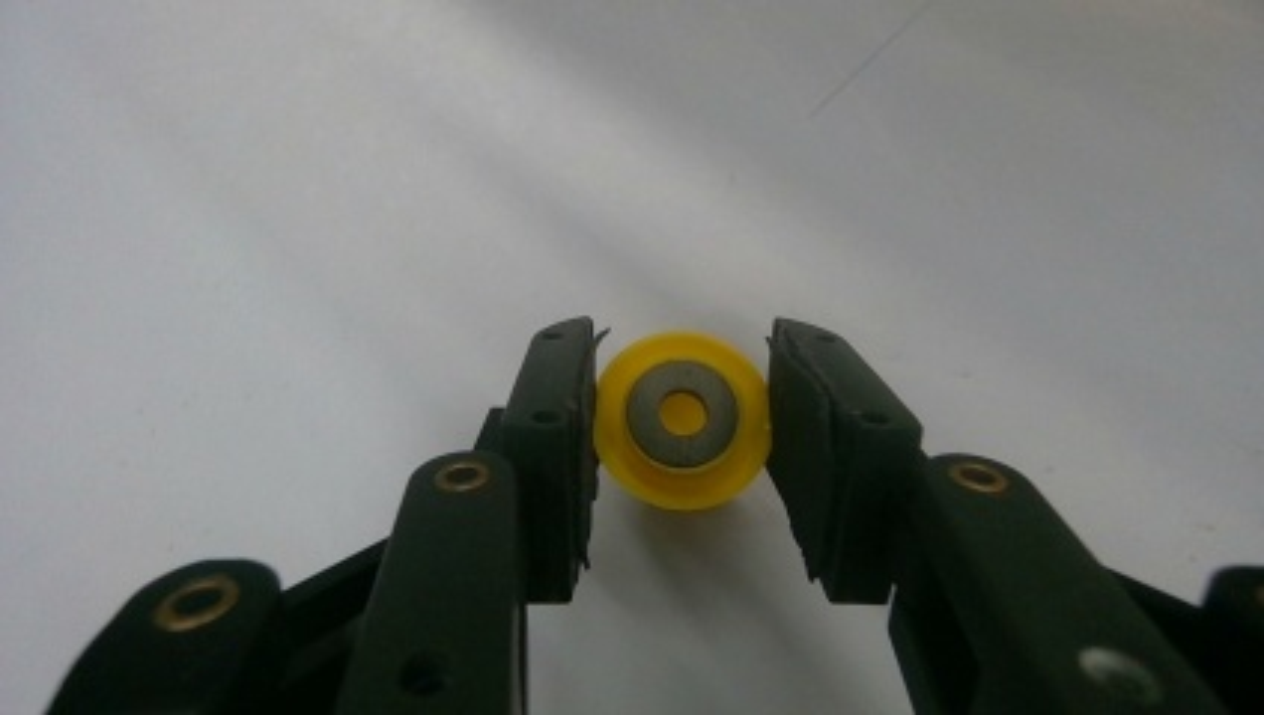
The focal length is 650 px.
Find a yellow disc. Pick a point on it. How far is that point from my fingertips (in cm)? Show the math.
Where the fingertips would meet: pixel (681, 407), depth: about 11.2 cm
Yellow disc: pixel (678, 487), depth: about 9.0 cm
Forward = object depth - fingertip depth = 9.0 - 11.2 = -2.2 cm
Right of the fingertips: about -0.2 cm
Down from the fingertips: about 1.0 cm
Distance = sqrt(forward^2 + right^2 + down^2) = sqrt((-2.2)^2 + (-0.2)^2 + 1.0^2) = 2.4 cm
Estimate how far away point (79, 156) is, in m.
0.166
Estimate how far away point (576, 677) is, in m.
0.111
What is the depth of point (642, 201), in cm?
15.5
